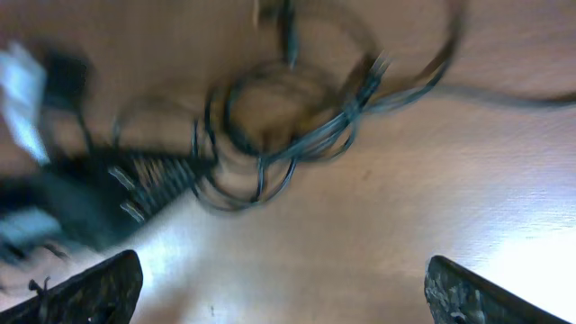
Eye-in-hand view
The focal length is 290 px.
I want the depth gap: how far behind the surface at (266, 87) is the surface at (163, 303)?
8.4 centimeters.
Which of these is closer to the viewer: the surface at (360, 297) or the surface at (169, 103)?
The surface at (360, 297).
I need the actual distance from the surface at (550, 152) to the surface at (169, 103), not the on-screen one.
36.1 centimeters.
